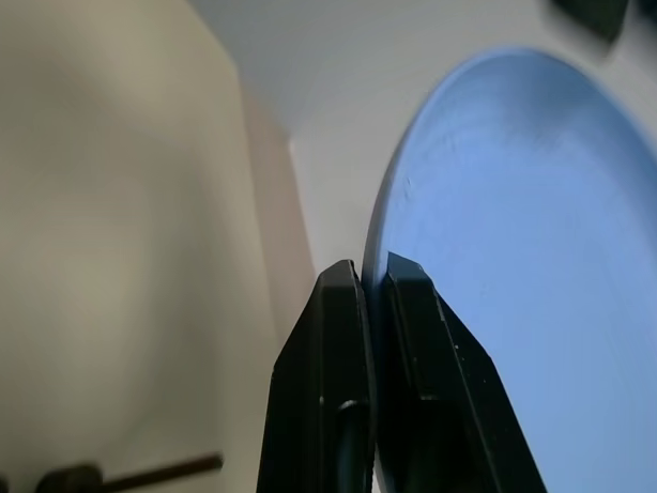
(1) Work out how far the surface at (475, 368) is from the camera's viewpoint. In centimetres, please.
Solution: Close to 6.6 centimetres.
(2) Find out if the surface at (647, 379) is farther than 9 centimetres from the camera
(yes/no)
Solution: yes
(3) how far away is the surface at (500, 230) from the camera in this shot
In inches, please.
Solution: 5.8 inches or so.
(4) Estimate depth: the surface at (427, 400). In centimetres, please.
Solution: The surface at (427, 400) sits about 6.0 centimetres away.
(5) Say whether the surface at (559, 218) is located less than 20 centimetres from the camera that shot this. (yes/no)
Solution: yes
